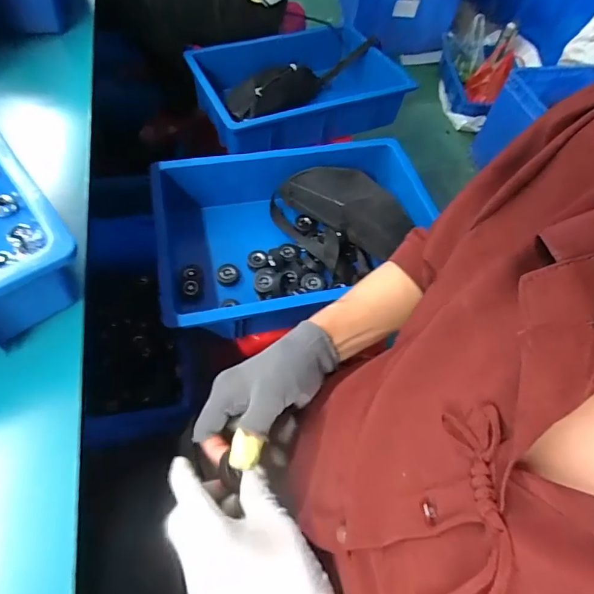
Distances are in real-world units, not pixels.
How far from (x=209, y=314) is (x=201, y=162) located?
0.284m

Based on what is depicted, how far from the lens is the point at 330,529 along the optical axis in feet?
1.094

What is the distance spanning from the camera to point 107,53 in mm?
1040

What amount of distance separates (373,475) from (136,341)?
83.6cm

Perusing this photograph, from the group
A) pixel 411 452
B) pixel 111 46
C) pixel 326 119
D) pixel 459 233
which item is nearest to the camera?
pixel 411 452

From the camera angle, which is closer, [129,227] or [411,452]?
[411,452]

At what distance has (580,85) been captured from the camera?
1451mm

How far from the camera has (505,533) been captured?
210 mm

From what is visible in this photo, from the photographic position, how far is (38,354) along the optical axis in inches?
15.93

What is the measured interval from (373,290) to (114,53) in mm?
1025

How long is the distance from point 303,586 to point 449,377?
0.532ft

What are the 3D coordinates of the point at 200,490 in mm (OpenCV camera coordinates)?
(-75, 146, 337)

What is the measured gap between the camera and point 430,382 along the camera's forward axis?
29.2 centimetres

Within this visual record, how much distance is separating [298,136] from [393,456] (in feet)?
2.482

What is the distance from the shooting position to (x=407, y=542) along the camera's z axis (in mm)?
272

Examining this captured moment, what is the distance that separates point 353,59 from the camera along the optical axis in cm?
103.4

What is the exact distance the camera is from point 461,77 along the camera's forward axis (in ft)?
5.859

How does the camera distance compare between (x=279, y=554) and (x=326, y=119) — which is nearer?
(x=279, y=554)

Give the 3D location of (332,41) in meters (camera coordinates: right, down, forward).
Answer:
(0.088, -0.643, 1.039)

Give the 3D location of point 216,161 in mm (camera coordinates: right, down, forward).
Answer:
(-136, -229, 698)

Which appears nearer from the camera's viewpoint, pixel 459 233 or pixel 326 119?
pixel 459 233

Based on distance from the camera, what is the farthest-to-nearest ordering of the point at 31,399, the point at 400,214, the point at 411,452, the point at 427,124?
the point at 427,124 → the point at 400,214 → the point at 31,399 → the point at 411,452

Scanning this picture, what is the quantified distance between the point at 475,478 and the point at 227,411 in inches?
9.05
